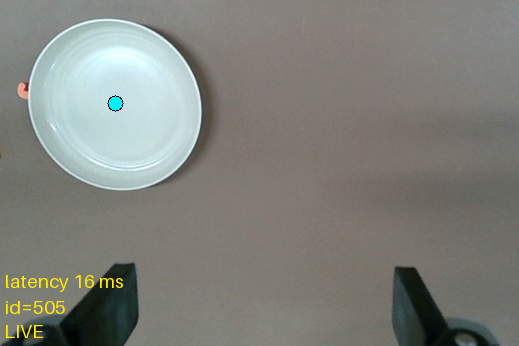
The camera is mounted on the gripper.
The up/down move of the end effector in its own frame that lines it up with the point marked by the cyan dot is 3 cm up.
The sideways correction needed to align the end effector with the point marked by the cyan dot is 20 cm to the left.
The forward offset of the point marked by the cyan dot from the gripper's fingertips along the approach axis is 36 cm.
